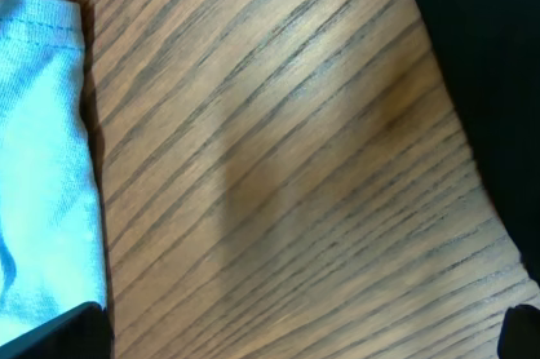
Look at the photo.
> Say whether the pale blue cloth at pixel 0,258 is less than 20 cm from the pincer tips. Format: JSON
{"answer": true}
